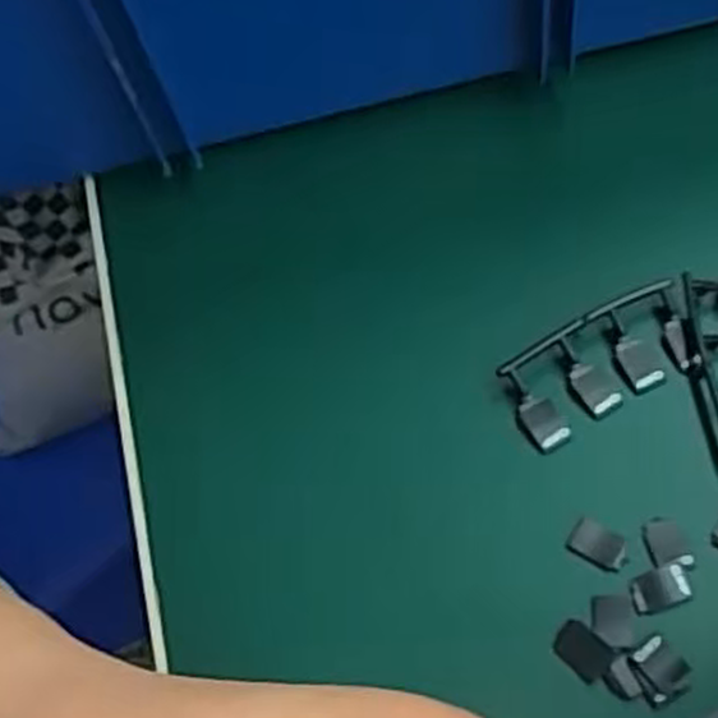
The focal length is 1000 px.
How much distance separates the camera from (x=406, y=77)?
1.129 feet

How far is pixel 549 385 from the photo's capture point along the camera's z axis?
0.30 m

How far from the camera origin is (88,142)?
34.3cm

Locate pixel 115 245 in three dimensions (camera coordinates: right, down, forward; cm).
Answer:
(-7.6, -3.5, 35.6)

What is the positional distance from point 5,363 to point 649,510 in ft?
3.22

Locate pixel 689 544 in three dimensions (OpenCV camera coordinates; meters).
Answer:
(0.094, 0.053, 0.269)

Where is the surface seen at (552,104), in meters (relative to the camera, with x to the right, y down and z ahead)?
(0.069, -0.087, 0.352)

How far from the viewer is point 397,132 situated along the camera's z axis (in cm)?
35.6

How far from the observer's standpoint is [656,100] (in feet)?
1.14

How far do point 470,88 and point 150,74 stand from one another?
10.7 cm

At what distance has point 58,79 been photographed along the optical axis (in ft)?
1.04

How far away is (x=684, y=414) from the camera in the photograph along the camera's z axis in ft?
0.95

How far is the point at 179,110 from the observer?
328 millimetres

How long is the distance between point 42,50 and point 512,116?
0.475 feet

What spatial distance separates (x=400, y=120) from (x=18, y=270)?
2.835 feet

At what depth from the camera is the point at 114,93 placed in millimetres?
325

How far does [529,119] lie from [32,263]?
0.86 meters
